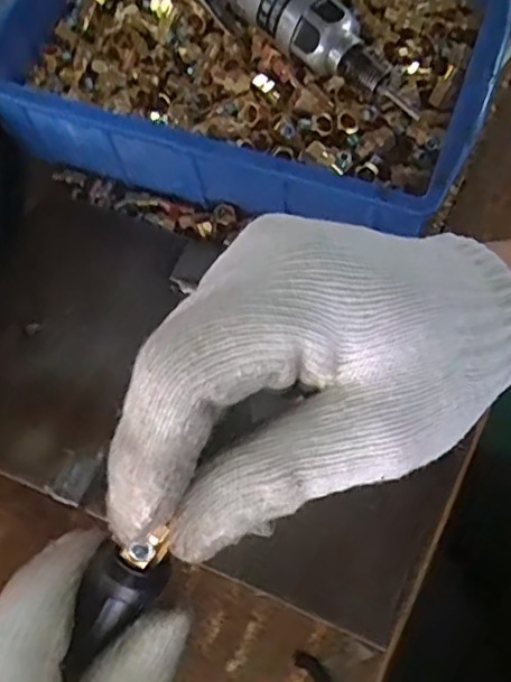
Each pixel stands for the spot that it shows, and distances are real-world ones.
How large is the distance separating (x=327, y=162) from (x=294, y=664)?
0.271m

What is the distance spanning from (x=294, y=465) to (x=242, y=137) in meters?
0.252

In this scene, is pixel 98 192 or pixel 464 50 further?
pixel 98 192

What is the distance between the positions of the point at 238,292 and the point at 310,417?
1.64 inches

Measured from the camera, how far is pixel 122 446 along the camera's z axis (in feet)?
0.582

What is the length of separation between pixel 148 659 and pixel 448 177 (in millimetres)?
278

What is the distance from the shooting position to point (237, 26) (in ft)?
1.441

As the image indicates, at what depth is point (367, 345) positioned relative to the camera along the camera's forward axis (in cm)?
18.3

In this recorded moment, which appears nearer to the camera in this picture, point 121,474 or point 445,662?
point 121,474

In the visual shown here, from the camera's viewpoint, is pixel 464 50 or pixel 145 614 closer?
pixel 145 614

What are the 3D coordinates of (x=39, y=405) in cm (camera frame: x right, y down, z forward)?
(-12.0, 3.7, 38.6)

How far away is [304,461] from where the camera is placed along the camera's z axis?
0.605ft

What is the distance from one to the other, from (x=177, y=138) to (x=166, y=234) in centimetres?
7.6

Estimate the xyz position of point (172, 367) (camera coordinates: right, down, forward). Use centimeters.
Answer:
(-2.1, 0.7, 17.0)

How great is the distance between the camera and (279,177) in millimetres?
370

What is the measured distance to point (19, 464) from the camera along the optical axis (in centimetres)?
37.9

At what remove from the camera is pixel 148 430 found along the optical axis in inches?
6.83

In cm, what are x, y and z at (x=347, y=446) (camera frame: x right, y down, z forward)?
(2.6, 2.9, 18.4)

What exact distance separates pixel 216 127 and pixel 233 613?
27.3cm

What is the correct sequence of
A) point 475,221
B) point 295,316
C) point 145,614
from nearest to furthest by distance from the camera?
point 295,316, point 145,614, point 475,221

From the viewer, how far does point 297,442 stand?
0.610 ft

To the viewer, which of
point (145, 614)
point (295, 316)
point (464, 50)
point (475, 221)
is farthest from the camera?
point (475, 221)

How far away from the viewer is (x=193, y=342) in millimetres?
171
